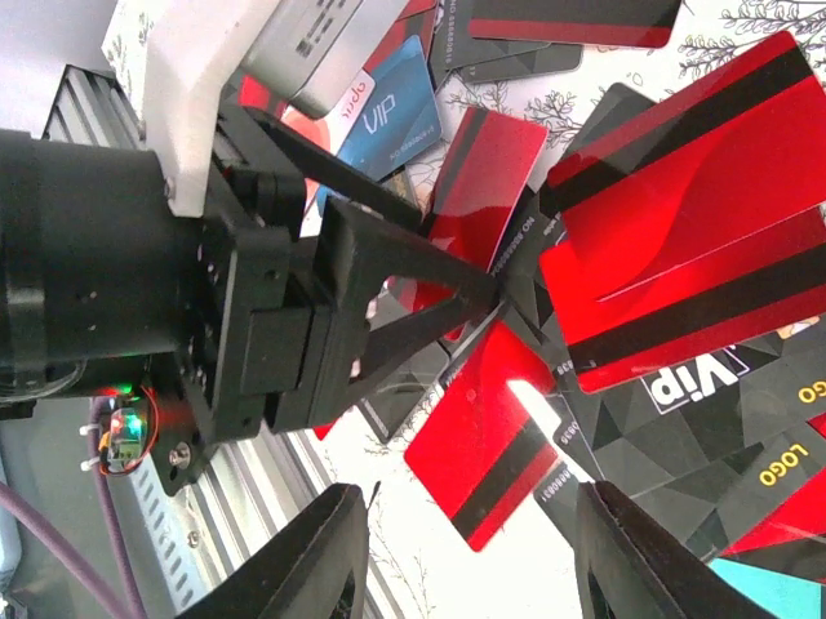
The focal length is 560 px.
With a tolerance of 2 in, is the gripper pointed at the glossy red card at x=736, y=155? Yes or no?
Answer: no
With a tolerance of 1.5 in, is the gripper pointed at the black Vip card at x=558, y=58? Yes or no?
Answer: no
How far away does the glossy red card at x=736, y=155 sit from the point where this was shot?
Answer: around 6.7 in
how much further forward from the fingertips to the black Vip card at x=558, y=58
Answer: around 6.2 in
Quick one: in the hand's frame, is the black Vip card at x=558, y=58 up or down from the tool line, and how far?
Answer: 2.7 in up
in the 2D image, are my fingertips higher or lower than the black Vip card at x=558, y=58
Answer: lower
